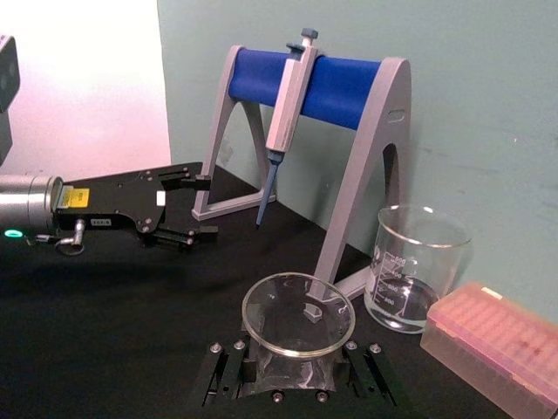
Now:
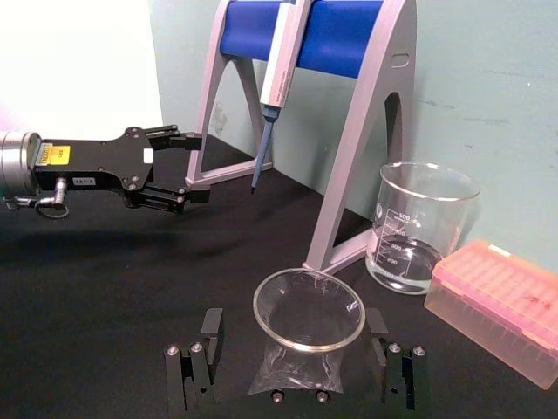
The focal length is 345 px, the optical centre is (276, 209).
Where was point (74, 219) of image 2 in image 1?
[87, 253]
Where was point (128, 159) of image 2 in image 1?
[142, 201]
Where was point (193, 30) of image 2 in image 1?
[203, 67]
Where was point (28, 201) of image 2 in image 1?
[46, 237]
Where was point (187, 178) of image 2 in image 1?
[193, 210]
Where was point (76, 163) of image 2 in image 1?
[94, 206]
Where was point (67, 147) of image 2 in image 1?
[86, 190]
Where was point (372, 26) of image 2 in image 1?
[371, 85]
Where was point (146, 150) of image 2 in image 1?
[159, 193]
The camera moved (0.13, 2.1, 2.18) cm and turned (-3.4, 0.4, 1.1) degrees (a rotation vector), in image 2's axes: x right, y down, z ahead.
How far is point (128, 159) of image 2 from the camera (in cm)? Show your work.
Same point in image 1: (142, 201)
Lens distortion: small
Corrected for the turn = (142, 201) rotated by (3.4, -0.4, -1.1) degrees = (138, 183)
Shift in y = 183 - 159 = 24 px
Pixels from centre = 183 - 209 = -26 px
Depth = (focal length · move down - pixels from centre · move ahead) / shift = (345 · 2.1 - (-26) · 2.18) / 24 = (724.5 - (-56.68)) / 24 = 781.18 / 24 = 32.5 cm
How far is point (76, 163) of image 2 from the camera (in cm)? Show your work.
Same point in image 1: (94, 206)
Lens distortion: small
Corrected for the turn = (94, 206) rotated by (3.4, -0.4, -1.1) degrees = (90, 189)
Shift in y = 189 - 163 = 26 px
Pixels from centre = 189 - 209 = -20 px
Depth = (focal length · move down - pixels from centre · move ahead) / shift = (345 · 2.1 - (-20) · 2.18) / 26 = (724.5 - (-43.6)) / 26 = 768.1 / 26 = 29.5 cm
